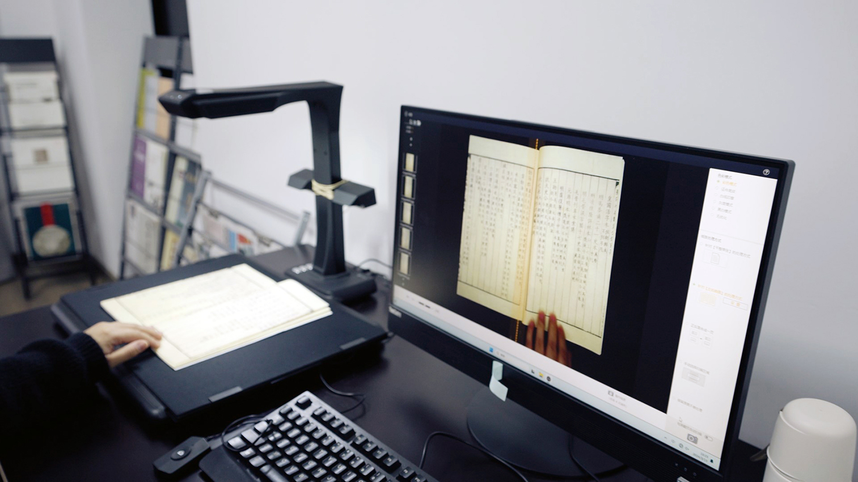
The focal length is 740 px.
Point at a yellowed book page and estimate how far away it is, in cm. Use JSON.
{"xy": [218, 313], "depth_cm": 94.6}
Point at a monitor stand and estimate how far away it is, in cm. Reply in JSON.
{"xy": [531, 439], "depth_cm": 76.8}
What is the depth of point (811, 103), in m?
0.70
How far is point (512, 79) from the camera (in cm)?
93.1
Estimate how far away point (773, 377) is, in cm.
77.0
